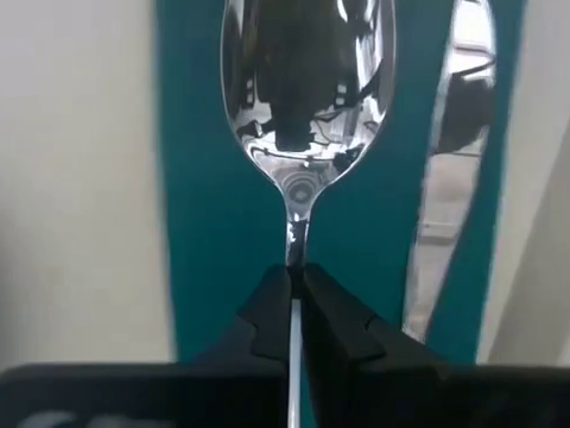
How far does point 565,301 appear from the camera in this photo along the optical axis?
15.3 cm

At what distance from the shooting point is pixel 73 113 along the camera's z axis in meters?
0.138

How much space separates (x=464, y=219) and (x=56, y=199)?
0.527ft

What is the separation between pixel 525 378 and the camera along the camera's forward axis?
3.5cm

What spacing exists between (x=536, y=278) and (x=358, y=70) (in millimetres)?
121

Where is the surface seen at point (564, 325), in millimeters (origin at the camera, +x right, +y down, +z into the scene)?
(109, 44, 155)

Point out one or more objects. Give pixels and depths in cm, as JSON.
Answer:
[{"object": "bowl", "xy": [306, 71], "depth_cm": 9.3}, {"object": "green cloth", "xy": [198, 178], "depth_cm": 14.5}]

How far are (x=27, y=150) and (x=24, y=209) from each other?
2.4cm

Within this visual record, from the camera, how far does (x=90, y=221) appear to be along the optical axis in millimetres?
150

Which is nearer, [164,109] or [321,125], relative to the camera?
[321,125]

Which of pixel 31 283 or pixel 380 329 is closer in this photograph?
pixel 380 329

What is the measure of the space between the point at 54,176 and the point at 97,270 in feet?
0.137

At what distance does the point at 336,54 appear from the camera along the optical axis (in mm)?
93

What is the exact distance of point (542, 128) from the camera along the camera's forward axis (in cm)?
14.4

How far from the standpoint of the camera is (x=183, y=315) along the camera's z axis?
0.161 meters

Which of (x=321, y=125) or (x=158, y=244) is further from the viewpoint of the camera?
(x=158, y=244)

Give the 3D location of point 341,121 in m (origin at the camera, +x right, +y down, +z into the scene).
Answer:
(0.014, -0.023, 0.097)

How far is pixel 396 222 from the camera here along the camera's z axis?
15.1cm
